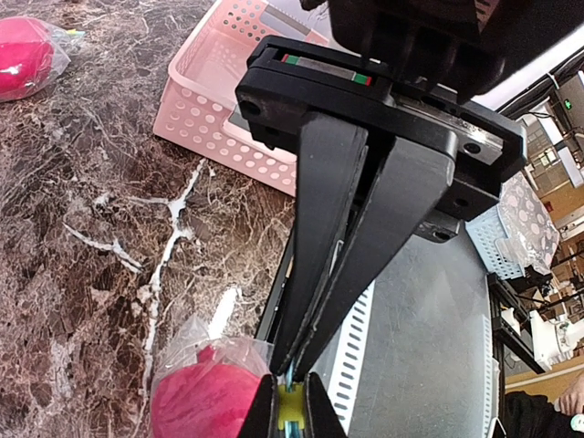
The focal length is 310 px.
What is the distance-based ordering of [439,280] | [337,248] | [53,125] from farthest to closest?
[439,280] > [53,125] > [337,248]

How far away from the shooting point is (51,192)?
20.1cm

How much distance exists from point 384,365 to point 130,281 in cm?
27.8

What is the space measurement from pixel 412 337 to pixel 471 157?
337 mm

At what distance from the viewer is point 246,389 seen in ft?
0.399

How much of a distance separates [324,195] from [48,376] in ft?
0.689

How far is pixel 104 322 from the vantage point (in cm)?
18.9

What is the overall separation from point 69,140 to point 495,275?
78.6 cm

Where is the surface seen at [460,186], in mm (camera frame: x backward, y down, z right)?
(-101, -12, 64)

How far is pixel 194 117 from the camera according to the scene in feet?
0.845

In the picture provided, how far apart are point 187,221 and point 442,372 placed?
1.280ft

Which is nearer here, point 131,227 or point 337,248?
point 337,248

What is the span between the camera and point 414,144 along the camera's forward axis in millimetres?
80

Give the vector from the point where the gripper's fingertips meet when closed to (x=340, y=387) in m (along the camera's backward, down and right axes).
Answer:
(-0.179, 0.108, 0.053)

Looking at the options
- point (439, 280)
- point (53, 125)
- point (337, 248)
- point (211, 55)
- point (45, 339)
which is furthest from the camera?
point (439, 280)

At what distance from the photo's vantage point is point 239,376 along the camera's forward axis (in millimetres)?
128

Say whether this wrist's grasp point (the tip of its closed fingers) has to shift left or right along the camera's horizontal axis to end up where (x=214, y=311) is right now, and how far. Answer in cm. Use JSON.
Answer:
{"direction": "left", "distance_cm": 5.9}

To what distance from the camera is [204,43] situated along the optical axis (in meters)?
0.382

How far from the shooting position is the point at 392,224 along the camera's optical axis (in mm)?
80

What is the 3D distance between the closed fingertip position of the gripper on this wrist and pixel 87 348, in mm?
164

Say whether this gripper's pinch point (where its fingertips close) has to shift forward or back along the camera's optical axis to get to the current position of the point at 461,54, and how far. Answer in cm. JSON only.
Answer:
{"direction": "back", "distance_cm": 4.7}

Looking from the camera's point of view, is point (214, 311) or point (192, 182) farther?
point (192, 182)

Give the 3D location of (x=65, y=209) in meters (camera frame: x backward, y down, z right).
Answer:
(-0.204, -0.008, -0.171)

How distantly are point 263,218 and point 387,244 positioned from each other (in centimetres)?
24.1

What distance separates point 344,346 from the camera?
297 millimetres

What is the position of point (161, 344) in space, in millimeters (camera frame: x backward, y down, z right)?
(-206, 91, -90)

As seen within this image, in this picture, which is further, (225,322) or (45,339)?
(225,322)
